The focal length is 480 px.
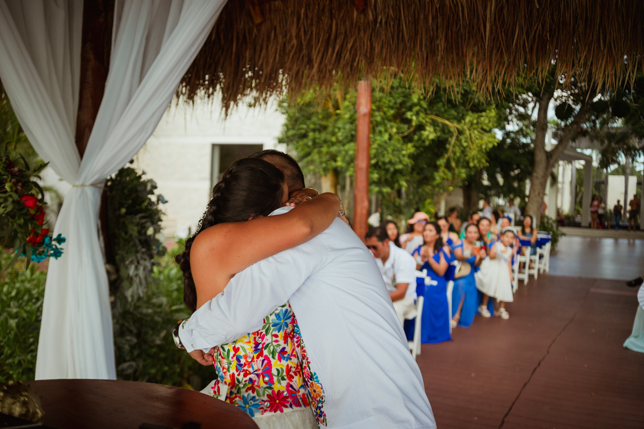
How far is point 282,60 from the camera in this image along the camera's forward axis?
3.81 metres

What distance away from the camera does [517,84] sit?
13.1ft

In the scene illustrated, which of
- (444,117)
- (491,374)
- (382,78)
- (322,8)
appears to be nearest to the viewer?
(322,8)

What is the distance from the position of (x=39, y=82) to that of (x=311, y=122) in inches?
272

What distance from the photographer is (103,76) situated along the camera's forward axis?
3318mm

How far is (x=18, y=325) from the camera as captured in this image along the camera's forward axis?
3.55m

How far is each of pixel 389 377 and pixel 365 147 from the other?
183 inches

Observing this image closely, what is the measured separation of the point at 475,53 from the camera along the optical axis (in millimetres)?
3223

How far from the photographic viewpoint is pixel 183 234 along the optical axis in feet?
46.6

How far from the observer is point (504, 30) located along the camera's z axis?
116 inches

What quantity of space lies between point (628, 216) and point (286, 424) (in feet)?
78.9

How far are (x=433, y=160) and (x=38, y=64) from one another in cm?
804

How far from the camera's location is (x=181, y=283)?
5031mm

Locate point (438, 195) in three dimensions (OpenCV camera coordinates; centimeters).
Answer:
(255, -42, 1052)

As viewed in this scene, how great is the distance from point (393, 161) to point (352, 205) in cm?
282

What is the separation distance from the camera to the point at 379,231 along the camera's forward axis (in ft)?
16.7

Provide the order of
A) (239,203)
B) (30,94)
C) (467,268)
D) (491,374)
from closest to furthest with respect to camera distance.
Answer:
1. (239,203)
2. (30,94)
3. (491,374)
4. (467,268)

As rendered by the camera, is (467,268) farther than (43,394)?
Yes

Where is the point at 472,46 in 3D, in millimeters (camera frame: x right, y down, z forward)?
(989, -1109, 3154)

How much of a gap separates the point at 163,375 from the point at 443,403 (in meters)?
2.33

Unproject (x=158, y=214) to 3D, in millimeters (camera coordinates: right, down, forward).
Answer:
(-1203, 0, 3518)

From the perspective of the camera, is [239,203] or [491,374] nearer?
[239,203]

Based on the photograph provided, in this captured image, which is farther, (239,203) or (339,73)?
(339,73)
